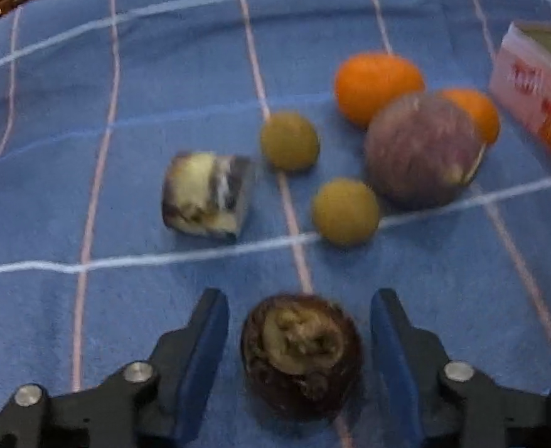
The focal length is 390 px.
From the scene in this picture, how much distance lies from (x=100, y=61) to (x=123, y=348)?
0.632 feet

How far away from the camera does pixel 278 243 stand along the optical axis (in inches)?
6.09

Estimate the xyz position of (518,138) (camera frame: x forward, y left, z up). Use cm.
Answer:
(18.7, -14.0, 4.8)

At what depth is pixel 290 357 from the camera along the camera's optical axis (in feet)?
0.330

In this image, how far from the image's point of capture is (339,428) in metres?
0.110

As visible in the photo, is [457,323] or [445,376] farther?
[457,323]

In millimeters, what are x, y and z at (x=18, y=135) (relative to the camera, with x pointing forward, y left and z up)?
(212, 174, 56)

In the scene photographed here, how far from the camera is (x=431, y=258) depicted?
0.146 m

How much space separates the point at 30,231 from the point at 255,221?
0.367 ft

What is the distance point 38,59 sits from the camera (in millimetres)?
222

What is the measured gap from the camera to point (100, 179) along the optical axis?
0.586 feet

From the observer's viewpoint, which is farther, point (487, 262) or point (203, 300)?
point (487, 262)

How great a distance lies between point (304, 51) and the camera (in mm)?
227

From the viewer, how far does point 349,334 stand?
105 mm

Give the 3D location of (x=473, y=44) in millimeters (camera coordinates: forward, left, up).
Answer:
(234, -145, 132)

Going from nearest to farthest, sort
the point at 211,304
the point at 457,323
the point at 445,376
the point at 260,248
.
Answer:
the point at 445,376 → the point at 211,304 → the point at 457,323 → the point at 260,248

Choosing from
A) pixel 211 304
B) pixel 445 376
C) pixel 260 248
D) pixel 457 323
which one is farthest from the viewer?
pixel 260 248

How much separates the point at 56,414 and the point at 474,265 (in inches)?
5.94

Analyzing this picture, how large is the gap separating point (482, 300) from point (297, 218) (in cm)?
8.4

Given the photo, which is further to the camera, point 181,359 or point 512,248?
point 512,248

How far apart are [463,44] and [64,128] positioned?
27.8 cm

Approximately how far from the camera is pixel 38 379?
4.65 inches

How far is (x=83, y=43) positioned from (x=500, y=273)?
28.2cm
